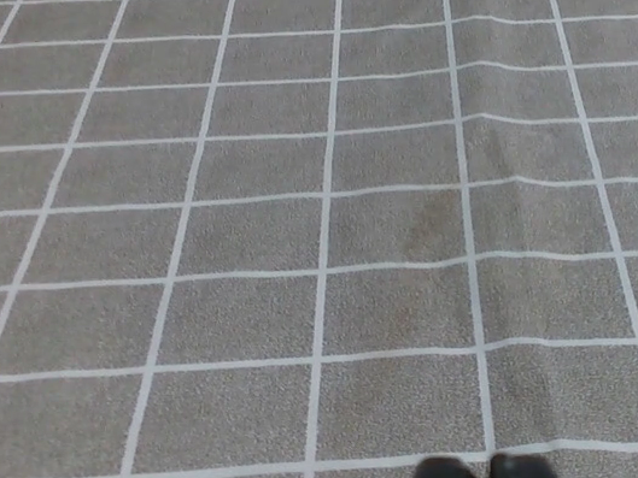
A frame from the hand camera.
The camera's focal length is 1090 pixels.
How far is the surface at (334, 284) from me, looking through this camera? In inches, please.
13.4 in

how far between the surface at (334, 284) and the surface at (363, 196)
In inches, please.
1.8 in

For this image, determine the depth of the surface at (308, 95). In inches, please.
17.0 in

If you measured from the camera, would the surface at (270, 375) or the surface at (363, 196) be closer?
the surface at (270, 375)

